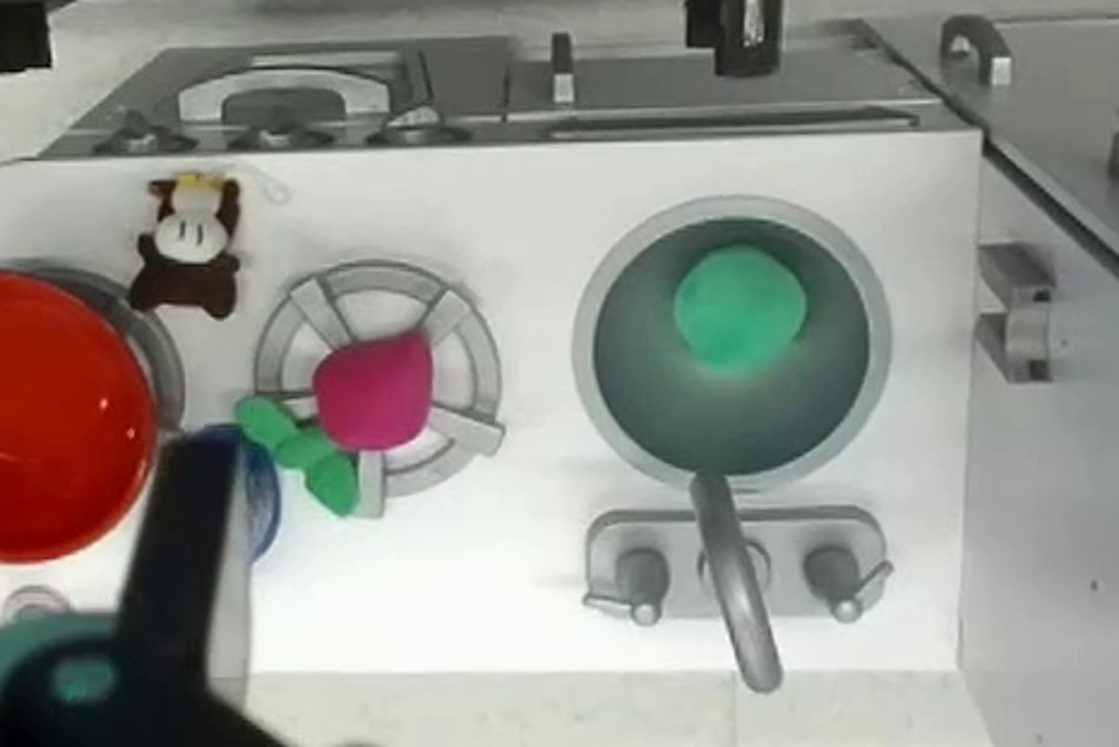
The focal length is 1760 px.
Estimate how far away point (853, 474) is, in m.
0.927
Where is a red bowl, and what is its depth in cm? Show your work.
Pixel: (3, 416)
Opposite edges: (0, 272), (0, 560)
Span in pixels = 560 - 272 = 288 px
Physical span ≈ 15.6 cm
Depth = focal length × physical span / span in pixels = 1760 × 15.6 / 288 = 95.3 cm
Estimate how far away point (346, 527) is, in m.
0.969
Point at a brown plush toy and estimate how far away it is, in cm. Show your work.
Pixel: (186, 248)
Opposite edges: (182, 305), (195, 173)
Span in pixels = √((195 - 182)² + (305 - 173)²) = 133 px
Physical span ≈ 6.8 cm
Depth = focal length × physical span / span in pixels = 1760 × 6.8 / 133 = 90.0 cm
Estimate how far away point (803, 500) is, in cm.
93.3
